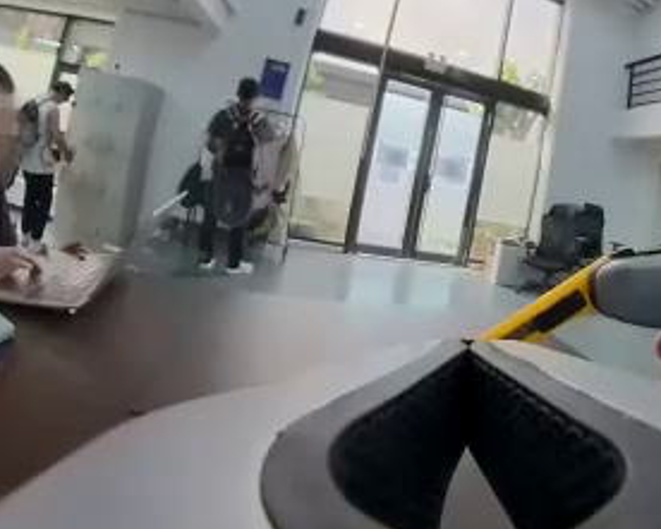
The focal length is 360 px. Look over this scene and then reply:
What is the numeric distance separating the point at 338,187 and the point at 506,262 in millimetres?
2211

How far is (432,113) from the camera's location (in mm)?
4164

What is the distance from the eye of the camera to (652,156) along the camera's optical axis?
13.021 feet

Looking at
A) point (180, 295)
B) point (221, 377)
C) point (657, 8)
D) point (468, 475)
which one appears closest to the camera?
point (468, 475)

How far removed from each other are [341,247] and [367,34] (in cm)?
268.0

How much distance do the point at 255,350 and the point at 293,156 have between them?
320.6cm

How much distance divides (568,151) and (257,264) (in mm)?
4154

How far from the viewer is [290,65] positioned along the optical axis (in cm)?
383.5

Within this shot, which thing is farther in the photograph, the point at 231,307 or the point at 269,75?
the point at 269,75

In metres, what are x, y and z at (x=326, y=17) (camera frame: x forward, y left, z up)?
(3.837, 0.226, 2.925)

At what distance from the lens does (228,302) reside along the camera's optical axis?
0.86 metres

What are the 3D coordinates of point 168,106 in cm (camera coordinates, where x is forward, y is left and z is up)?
(390.8, 189.3, 163.2)

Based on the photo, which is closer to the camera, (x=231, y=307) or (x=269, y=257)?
(x=231, y=307)

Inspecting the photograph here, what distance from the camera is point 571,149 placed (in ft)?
13.05

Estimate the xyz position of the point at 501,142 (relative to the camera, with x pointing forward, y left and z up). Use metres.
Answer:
(4.221, -2.222, 1.585)

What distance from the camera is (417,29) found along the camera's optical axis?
12.634 feet

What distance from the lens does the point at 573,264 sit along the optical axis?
3.48 m

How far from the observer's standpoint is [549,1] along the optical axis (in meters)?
3.61

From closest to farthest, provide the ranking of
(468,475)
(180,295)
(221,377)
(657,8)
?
(468,475) → (221,377) → (180,295) → (657,8)

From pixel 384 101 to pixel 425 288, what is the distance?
2328 mm

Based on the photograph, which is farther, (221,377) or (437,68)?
(437,68)

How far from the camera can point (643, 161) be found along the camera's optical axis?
157.39 inches

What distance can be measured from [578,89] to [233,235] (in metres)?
4.84
